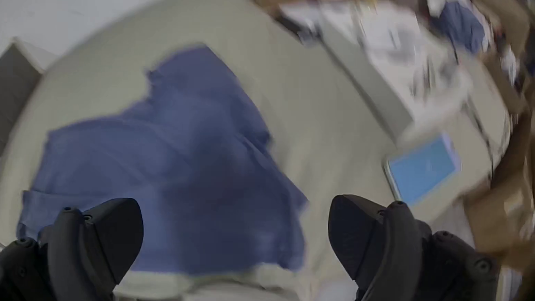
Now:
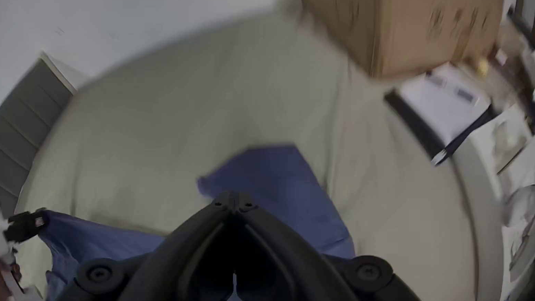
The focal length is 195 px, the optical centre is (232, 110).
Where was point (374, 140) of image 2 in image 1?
[256, 30]
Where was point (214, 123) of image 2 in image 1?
[158, 43]
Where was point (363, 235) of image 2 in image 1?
[247, 70]
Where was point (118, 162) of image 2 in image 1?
[91, 85]
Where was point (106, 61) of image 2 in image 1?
[72, 38]
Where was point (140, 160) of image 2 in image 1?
[108, 76]
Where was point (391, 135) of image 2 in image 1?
[269, 27]
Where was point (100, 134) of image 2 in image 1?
[75, 78]
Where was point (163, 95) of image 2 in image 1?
[123, 41]
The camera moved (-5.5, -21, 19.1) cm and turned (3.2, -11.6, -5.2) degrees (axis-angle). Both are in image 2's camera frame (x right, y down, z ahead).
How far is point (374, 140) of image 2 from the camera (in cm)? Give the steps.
Same point in image 1: (256, 30)
Lens distortion: too large to triangulate
Depth ≈ 25.2 cm
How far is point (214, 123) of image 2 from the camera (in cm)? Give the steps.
Same point in image 1: (158, 43)
Lens distortion: too large to triangulate
Depth ≈ 38.9 cm
